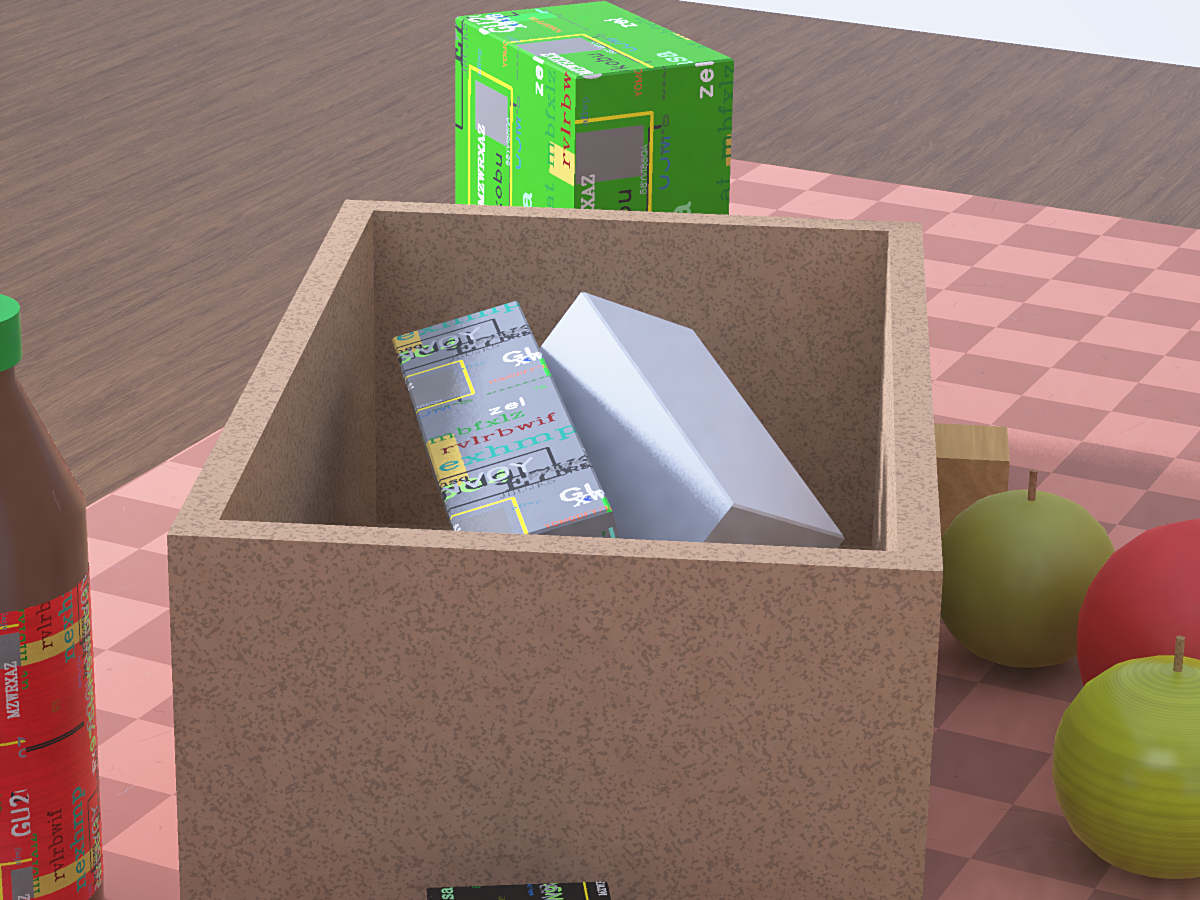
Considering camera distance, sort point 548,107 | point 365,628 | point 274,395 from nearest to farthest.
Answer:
point 365,628
point 274,395
point 548,107

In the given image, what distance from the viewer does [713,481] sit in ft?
3.01

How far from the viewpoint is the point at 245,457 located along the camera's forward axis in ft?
2.80

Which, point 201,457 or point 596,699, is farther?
point 201,457

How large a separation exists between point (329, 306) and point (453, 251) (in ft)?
0.33

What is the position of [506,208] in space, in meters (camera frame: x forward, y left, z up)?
(1.075, 0.032, 0.084)

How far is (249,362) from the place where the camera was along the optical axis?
3.92 metres

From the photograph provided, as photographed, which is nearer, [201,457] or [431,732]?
[431,732]

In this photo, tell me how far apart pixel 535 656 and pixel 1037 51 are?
480.8 cm

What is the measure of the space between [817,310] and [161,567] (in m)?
0.24

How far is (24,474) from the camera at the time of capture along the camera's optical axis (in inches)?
31.02

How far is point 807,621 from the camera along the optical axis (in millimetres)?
798

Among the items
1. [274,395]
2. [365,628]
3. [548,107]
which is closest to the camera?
[365,628]

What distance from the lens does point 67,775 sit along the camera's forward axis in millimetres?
817

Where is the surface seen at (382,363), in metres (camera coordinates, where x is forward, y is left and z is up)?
(1.091, 0.076, 0.030)

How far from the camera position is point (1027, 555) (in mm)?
987

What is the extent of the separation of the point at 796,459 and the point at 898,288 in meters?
0.11

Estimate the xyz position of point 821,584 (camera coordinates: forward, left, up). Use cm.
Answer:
(79.4, -5.7, -3.4)

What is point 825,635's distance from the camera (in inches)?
31.46

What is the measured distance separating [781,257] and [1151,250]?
16.60 inches

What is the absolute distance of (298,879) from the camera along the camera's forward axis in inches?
32.98

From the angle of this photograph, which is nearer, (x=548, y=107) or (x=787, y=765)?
(x=787, y=765)

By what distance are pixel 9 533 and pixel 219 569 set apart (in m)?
0.06
